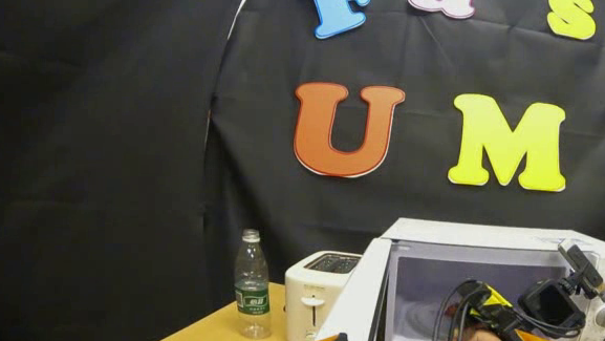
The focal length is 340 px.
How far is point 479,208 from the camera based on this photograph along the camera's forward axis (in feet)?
2.54

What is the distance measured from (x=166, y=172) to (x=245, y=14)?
631 millimetres

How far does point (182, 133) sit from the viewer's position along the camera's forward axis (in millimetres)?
911

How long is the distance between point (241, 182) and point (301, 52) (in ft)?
1.51

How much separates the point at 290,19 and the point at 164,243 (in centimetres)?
83.6

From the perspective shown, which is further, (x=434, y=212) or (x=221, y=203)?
(x=221, y=203)

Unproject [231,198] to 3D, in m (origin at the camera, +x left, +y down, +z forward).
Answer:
(0.215, 0.088, 0.978)

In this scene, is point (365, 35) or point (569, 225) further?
point (365, 35)

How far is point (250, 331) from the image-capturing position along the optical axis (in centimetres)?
53.3

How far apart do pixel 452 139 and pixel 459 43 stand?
13.53 inches

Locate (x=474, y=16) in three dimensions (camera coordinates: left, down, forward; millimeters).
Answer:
(-476, -561, 839)

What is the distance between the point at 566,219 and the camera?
669 millimetres

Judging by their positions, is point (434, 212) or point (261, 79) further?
point (261, 79)

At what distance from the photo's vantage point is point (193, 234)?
0.93m

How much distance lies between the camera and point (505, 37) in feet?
2.63

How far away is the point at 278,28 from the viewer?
1.01m

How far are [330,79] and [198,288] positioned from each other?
2.583 ft

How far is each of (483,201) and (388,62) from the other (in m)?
0.53

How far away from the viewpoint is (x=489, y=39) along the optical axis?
819 mm

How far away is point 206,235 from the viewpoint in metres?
0.98

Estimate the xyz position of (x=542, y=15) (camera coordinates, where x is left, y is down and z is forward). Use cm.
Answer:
(-69.5, -60.0, 76.3)
